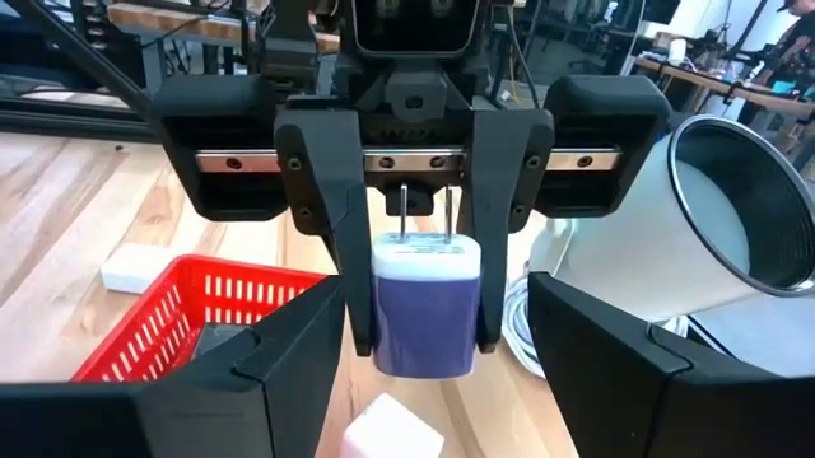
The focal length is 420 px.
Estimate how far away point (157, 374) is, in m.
0.246
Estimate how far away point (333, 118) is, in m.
0.137
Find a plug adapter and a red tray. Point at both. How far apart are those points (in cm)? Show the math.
Plug adapter: pixel (427, 305), depth ~ 10.3 cm
Red tray: pixel (154, 330), depth ~ 24.4 cm
Offset in the image plane ~ 16.0 cm
Depth offset = 24.4 - 10.3 = 14.1 cm
Total distance = sqrt(offset in the image plane**2 + depth offset**2) = sqrt(16.0**2 + 14.1**2) = 21.3 cm
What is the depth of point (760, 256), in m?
0.256
